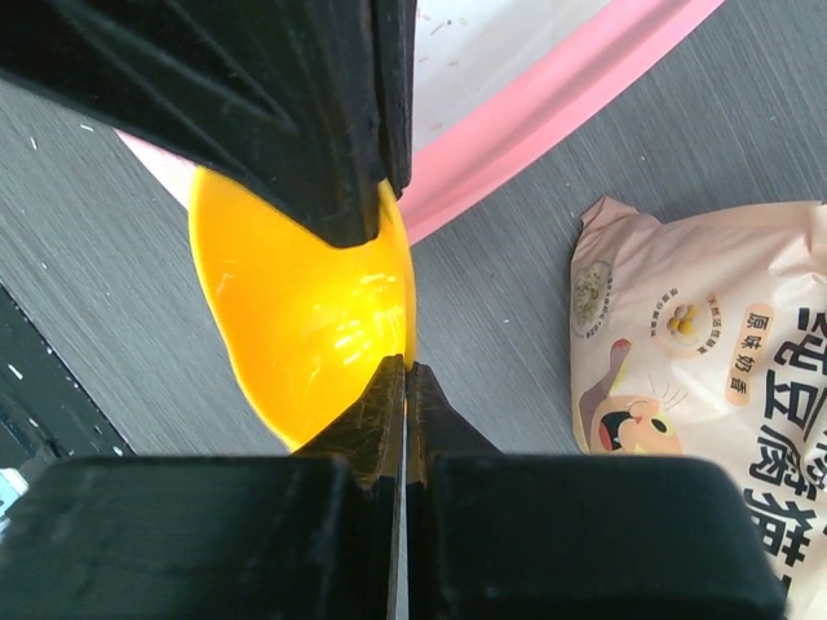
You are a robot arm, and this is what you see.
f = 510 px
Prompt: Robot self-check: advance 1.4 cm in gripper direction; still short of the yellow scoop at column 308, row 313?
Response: yes

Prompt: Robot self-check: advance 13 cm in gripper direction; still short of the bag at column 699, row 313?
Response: no

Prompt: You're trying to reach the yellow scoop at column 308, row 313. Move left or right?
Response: It's left for the yellow scoop at column 308, row 313.

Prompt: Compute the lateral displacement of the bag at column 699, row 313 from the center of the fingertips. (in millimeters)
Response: My estimate is 140 mm to the right.

